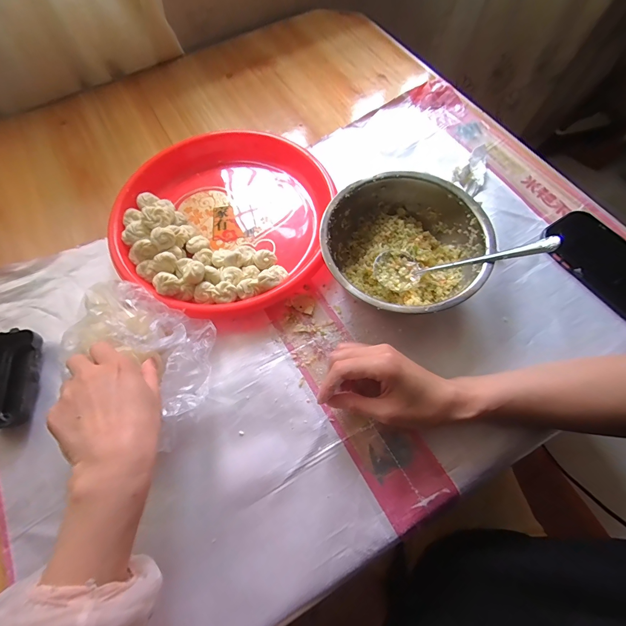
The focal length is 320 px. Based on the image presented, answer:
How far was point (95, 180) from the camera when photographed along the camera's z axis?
50.5 cm

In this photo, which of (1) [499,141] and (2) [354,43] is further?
(2) [354,43]

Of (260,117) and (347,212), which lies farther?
(260,117)

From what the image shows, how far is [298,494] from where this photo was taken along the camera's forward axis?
31.4 centimetres

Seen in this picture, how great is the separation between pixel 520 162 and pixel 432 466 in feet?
1.54

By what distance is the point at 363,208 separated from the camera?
41.5 centimetres

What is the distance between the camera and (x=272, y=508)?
0.31 metres

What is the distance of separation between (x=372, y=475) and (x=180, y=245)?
0.35m

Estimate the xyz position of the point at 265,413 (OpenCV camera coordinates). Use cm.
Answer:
(-5.3, 11.1, 34.6)

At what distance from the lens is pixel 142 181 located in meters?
0.45

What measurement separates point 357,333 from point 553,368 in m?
0.20

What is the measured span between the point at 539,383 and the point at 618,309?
0.19 m

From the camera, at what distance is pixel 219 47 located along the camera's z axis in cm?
65.1

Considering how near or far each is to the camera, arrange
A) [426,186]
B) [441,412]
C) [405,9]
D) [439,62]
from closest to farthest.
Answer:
[441,412] < [426,186] < [405,9] < [439,62]

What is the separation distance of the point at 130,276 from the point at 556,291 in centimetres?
52.8

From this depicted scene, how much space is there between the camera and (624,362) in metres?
0.31

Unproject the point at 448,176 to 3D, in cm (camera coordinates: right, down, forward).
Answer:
(20.0, -20.2, 46.6)

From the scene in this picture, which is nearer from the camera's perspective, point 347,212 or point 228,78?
point 347,212

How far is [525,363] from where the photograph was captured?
36.7cm

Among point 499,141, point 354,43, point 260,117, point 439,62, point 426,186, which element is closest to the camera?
point 426,186

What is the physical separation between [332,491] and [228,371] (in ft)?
0.55

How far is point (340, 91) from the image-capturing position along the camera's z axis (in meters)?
0.57

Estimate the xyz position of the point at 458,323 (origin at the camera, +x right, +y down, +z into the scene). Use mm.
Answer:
(176, 13, 380)
